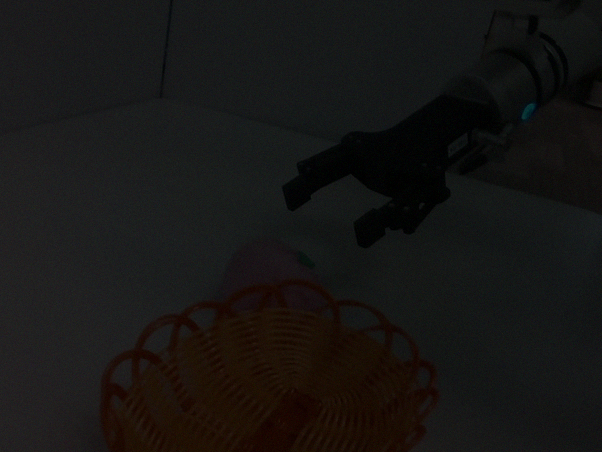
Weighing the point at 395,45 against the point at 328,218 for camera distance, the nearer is the point at 328,218.
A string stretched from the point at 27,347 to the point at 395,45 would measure 0.567 m.
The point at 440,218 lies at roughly 0.613 m from the camera.
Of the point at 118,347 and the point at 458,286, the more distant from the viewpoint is the point at 458,286.
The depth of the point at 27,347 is 0.320 m.
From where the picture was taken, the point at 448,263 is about 0.517 m away.
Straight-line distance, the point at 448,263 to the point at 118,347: 0.278 m.
